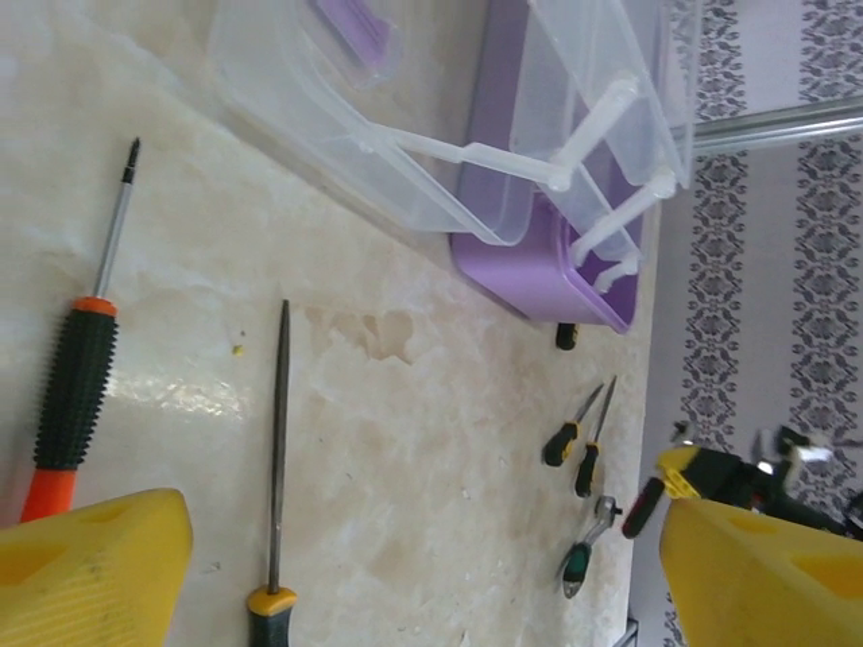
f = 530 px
### If you cropped inward from the left edge of this photo, which would be cut off first, the orange-and-black screwdriver @ x=88, y=336 or the long thin-shafted yellow-and-black-handled screwdriver @ x=271, y=603?
the orange-and-black screwdriver

### To swap the long thin-shafted yellow-and-black-handled screwdriver @ x=271, y=603 and the orange-and-black screwdriver @ x=88, y=336, which way should someone at the camera slide the long thin-shafted yellow-and-black-handled screwdriver @ x=271, y=603, right or left?
left

